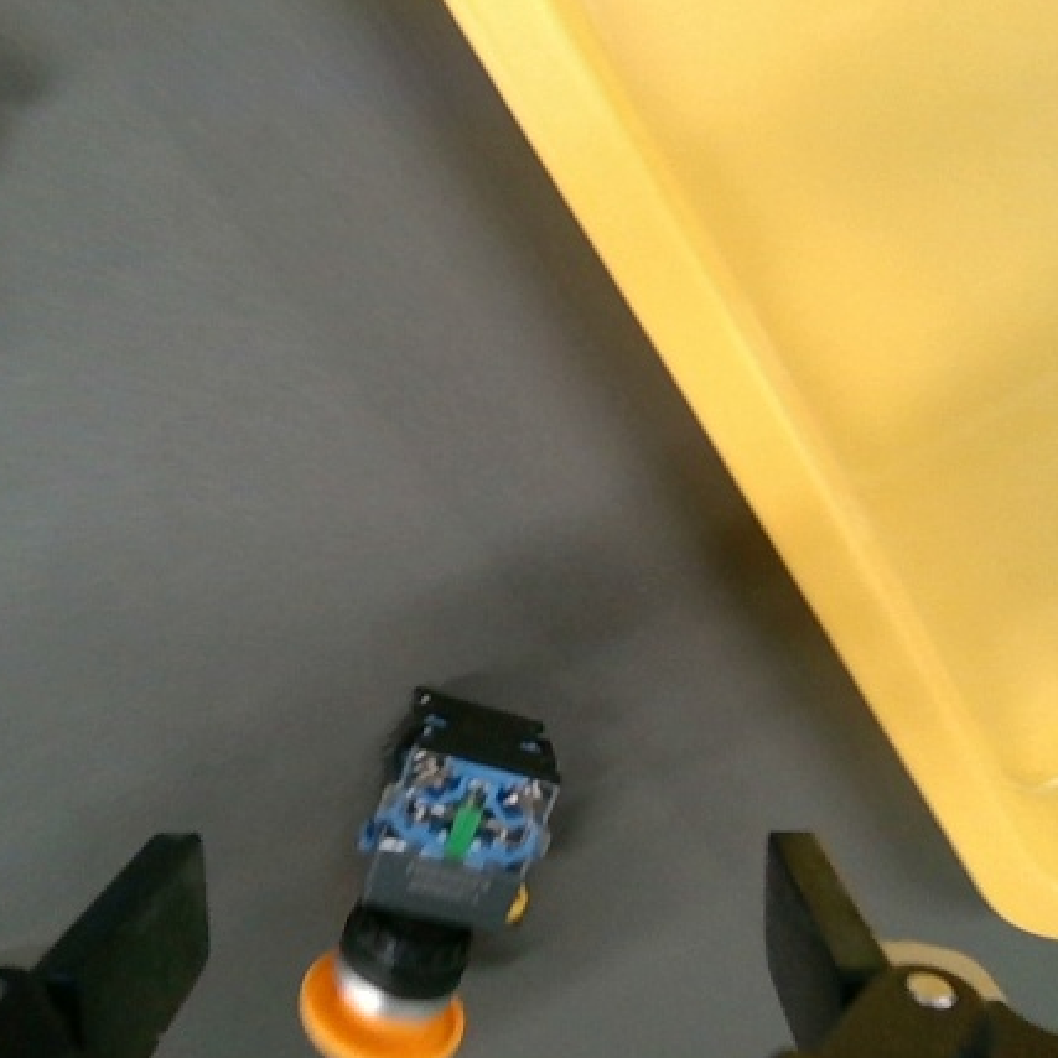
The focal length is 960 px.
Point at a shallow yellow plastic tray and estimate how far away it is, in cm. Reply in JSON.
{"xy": [950, 209], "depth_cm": 20.0}
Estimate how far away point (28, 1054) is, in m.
0.093
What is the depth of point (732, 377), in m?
0.176
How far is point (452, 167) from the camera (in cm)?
18.8
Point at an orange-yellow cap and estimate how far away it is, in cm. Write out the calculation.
Pixel: (370, 1046)
Opposite edges: (300, 999), (451, 1054)
Size in pixels = √((451 − 300)² + (1054 − 999)²) = 161 px
True size ≈ 3.6 cm
Depth = focal length × true size ÷ size in pixels = 960 × 3.6 ÷ 161 = 21.5 cm
